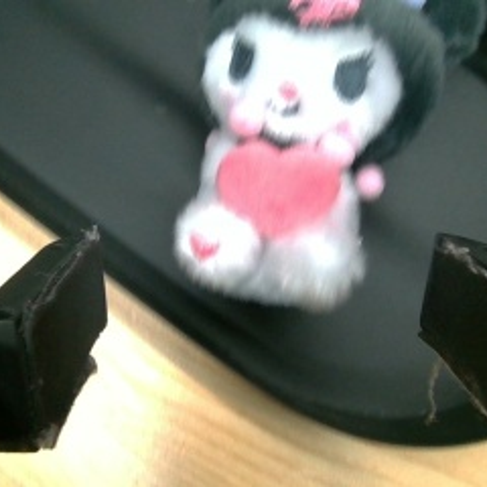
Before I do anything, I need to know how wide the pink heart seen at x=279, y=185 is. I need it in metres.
approx. 0.030 m
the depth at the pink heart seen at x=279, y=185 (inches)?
approx. 4.5 in
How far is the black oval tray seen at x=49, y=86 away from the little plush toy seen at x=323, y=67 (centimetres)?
approx. 10.8 cm
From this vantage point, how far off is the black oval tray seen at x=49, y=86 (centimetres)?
approx. 16.9 cm
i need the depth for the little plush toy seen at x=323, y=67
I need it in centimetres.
approx. 11.9 cm
